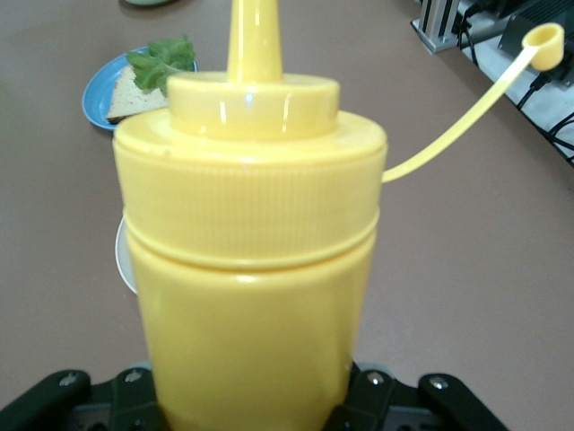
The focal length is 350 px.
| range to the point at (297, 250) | 6.8 cm |
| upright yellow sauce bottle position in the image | (252, 225) |
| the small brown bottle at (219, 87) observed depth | small brown bottle not visible |
